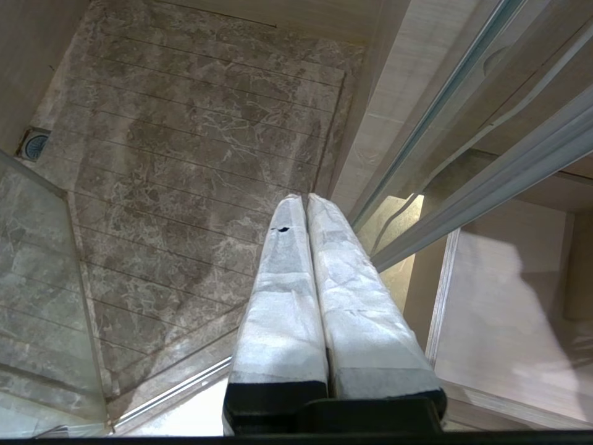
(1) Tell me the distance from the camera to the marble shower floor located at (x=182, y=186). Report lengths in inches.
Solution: 38.0
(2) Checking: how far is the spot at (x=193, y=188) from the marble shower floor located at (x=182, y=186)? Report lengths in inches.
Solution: 1.0
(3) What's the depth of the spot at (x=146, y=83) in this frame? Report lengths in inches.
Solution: 40.8
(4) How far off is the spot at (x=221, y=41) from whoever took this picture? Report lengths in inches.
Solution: 42.9
